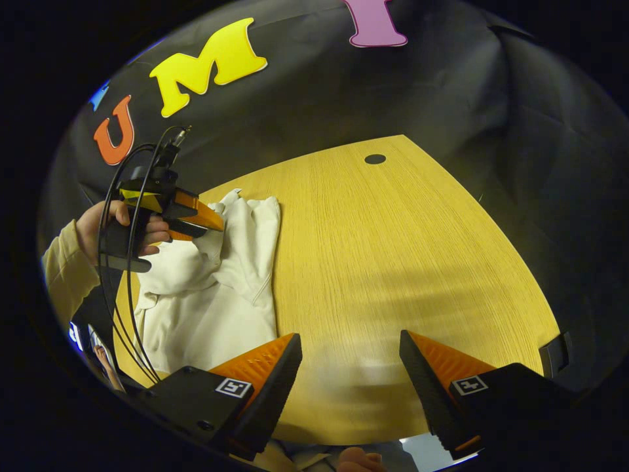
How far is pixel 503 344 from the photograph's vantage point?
149 mm

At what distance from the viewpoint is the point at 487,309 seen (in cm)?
19.2

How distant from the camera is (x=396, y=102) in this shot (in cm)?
46.8

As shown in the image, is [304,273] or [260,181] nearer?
[304,273]

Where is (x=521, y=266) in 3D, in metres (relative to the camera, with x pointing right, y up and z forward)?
(0.317, -0.053, 0.204)

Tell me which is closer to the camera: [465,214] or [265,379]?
[265,379]

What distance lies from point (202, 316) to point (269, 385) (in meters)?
0.310

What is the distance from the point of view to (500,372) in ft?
0.151

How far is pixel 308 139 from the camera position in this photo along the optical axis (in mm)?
591

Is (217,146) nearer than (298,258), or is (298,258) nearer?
(298,258)

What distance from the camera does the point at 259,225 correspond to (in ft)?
1.348

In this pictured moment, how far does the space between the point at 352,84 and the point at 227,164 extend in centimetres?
47.9

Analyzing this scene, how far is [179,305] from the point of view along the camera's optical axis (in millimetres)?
345

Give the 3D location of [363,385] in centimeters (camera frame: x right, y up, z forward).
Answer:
(4.8, -20.3, 18.7)

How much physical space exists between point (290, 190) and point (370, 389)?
1.606ft

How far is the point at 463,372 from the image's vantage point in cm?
6.4

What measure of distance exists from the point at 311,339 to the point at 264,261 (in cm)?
16.5

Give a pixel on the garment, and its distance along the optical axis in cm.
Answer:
[219,307], 31.4 cm
